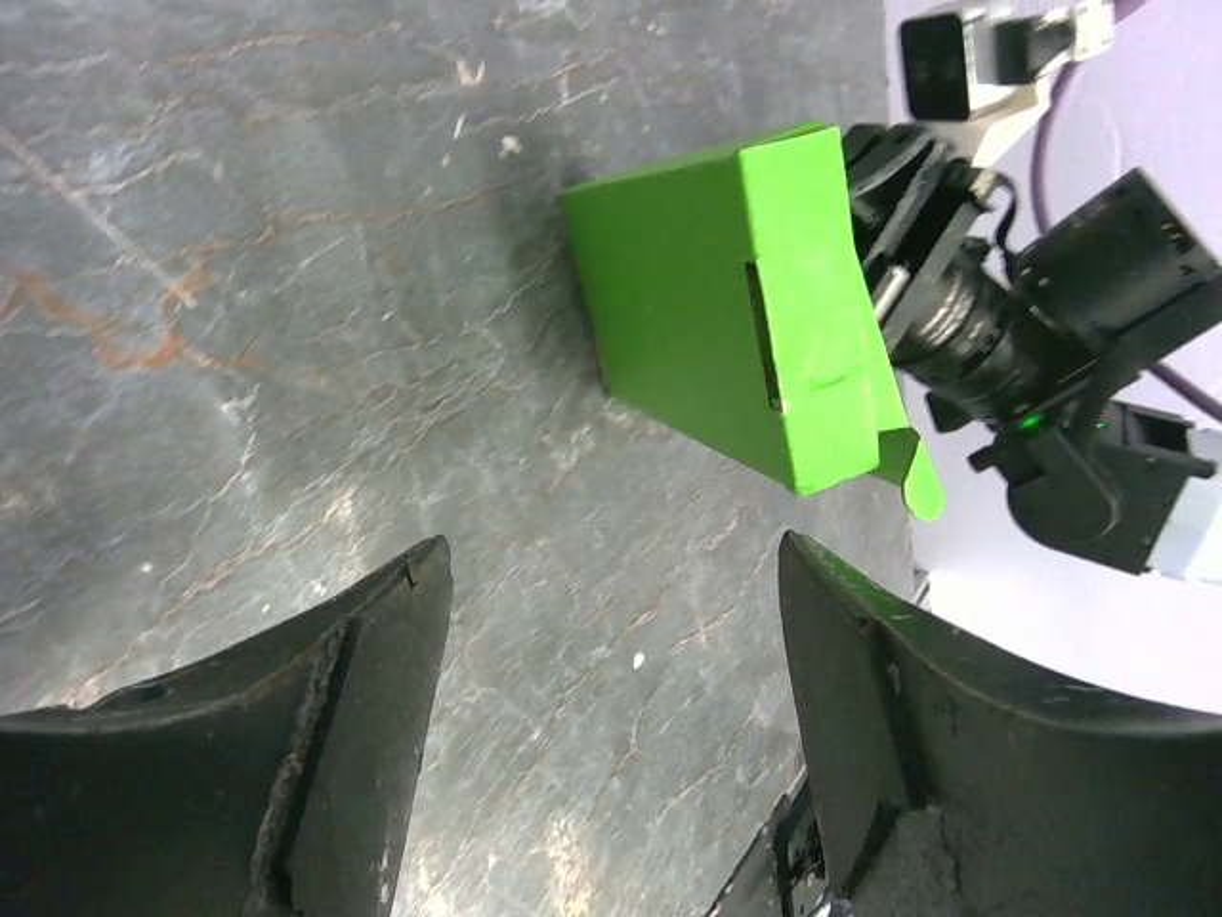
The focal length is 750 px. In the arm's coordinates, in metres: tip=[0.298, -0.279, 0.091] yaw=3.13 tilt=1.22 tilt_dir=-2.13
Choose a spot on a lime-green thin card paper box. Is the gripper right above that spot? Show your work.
Lime-green thin card paper box: at (728, 297)
Going straight down, the gripper lands at: (352, 547)
Error right in the picture: about 0.047 m
Error up in the picture: about 0.063 m
Picture right, in the arm's axes = (cos(yaw), sin(yaw)) = (cos(3.13), sin(3.13)) = (-1.000, 0.012)
Picture up, in the arm's axes = (-sin(yaw), cos(yaw)) = (-0.012, -1.000)
Move = error right * picture right + error up * picture up = 0.047 * (-1.000, 0.012) + 0.063 * (-0.012, -1.000) = (-0.048, -0.062) m
New position = tip + move = (0.298, -0.279) + (-0.048, -0.062) = (0.250, -0.341) m
Length of the move = sqrt((-0.048)^2 + (-0.062)^2) = 0.078 m
Lined up (within 0.02 m)? 0.078 >= 0.02, so no
